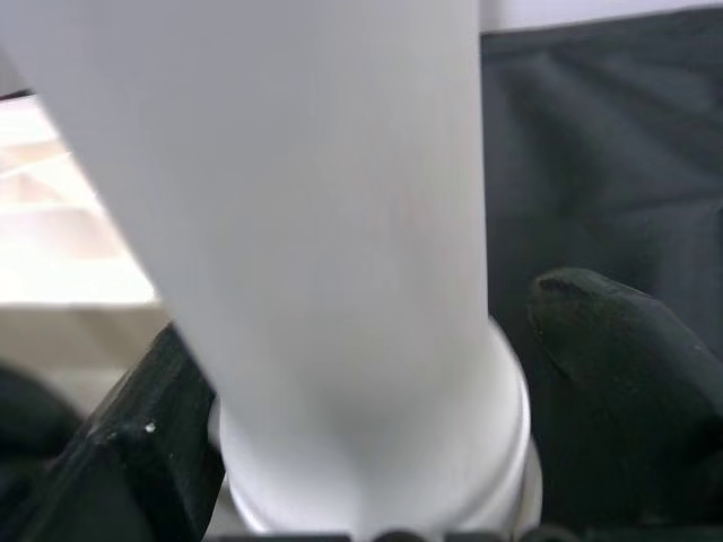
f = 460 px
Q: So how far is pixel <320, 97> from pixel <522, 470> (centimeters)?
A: 6.2 centimeters
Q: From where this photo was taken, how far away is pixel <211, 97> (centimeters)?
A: 4.2 centimeters
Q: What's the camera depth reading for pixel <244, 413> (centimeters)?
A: 6.5 centimeters
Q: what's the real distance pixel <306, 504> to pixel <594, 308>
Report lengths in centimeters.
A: 5.5 centimeters
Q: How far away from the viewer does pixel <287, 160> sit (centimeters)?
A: 4.4 centimeters
